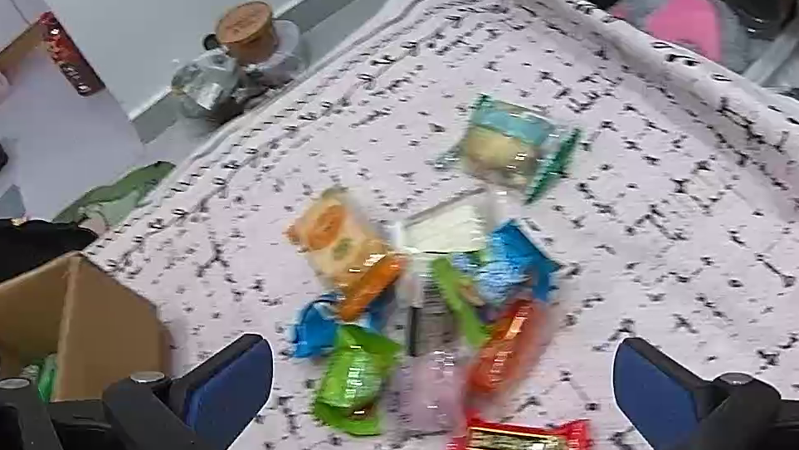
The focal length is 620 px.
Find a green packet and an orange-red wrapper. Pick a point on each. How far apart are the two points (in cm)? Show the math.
Green packet: pixel (353, 378), depth: about 30.2 cm
Orange-red wrapper: pixel (507, 352), depth: about 29.3 cm
Offset across the image: about 7.9 cm
Depth offset = 30.2 - 29.3 = 0.9 cm
Distance = sqrt(offset across the image^2 + depth offset^2) = sqrt(7.9^2 + 0.9^2) = 8.0 cm
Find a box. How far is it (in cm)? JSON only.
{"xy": [90, 320], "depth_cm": 31.0}
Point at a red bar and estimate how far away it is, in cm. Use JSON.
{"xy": [518, 448], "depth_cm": 26.4}
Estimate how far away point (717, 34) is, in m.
0.358
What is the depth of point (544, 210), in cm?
35.6
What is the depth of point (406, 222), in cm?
35.2
